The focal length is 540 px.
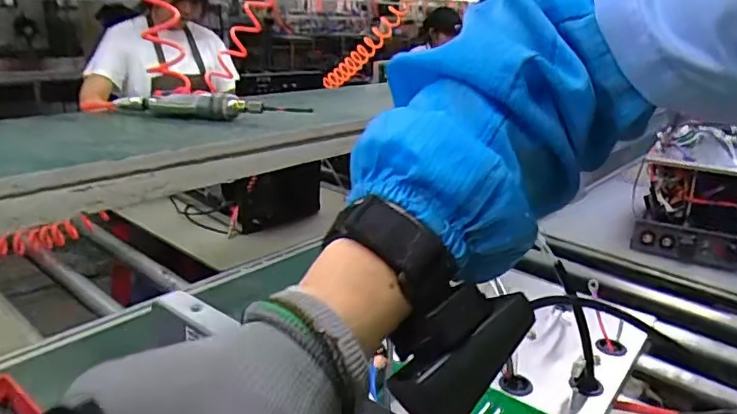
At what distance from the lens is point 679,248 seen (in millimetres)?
1343

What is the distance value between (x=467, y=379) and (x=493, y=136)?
0.109 m

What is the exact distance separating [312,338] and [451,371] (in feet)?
0.217

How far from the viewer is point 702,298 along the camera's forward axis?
126.4cm

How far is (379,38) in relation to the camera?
1.709 m

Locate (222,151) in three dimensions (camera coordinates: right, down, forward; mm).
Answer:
(-203, -77, 745)

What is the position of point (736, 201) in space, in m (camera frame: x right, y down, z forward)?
(0.928, -0.013, 1.354)

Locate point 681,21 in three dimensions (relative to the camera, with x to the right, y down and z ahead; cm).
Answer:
(13.2, -7.9, 22.7)

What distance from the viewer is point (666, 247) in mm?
1354

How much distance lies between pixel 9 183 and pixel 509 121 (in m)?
0.516

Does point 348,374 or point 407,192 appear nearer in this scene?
point 348,374

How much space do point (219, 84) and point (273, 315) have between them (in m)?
1.191

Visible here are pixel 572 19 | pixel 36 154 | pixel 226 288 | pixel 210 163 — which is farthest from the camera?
pixel 226 288

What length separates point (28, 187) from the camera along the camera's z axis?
0.556 metres

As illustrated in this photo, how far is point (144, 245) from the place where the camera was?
1318 millimetres

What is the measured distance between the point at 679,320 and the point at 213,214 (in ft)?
3.711

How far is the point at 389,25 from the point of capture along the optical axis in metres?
1.688

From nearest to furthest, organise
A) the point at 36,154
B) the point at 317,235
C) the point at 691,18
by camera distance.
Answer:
the point at 691,18 < the point at 36,154 < the point at 317,235

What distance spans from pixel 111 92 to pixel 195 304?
154.5 cm

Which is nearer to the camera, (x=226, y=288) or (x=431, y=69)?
(x=431, y=69)

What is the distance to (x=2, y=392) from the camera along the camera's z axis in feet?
2.503

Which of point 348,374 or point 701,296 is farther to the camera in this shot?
point 701,296

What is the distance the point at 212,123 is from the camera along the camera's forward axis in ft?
2.676
